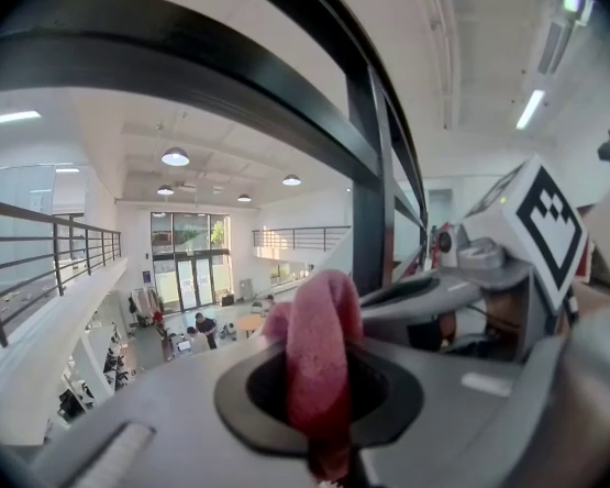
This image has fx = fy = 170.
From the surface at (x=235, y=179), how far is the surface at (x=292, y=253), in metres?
Going straight from the surface at (x=235, y=179) to the surface at (x=292, y=253) covers 3.8 m.
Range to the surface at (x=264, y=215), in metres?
Along the camera's viewing axis, the surface at (x=264, y=215) is 7.4 m out.
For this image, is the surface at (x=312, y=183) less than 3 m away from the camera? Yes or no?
No.
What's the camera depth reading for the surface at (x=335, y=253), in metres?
The camera is separated from the surface at (x=335, y=253) by 3.1 m.
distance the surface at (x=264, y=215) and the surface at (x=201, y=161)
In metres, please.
A straight line from the surface at (x=264, y=215) to the surface at (x=201, y=161) would be 3.5 m long.
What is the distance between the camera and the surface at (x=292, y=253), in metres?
From the lens, the surface at (x=292, y=253) is about 6.3 m away.
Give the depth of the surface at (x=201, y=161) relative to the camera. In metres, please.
The distance from the camera to the surface at (x=201, y=161) is 4.6 m.
